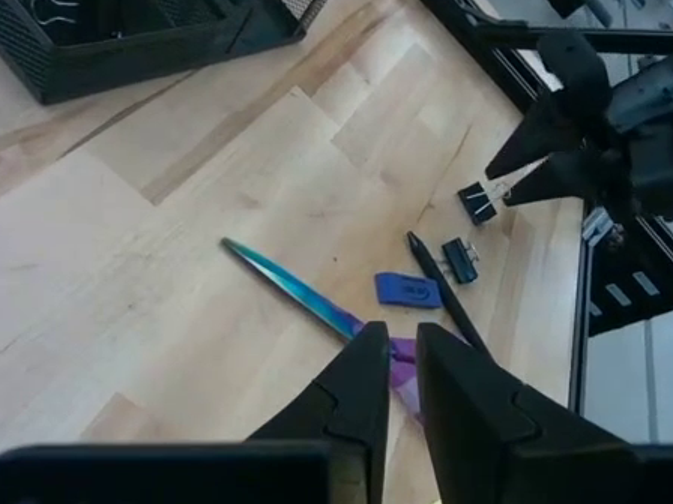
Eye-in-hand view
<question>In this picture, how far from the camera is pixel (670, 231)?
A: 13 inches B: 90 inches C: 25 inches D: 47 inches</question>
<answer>C</answer>
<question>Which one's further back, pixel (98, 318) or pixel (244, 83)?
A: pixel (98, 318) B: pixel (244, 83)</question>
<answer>B</answer>
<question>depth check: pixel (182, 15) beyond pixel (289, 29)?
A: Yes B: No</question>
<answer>B</answer>
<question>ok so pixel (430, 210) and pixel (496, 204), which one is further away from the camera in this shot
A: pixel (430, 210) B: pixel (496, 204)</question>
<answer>B</answer>
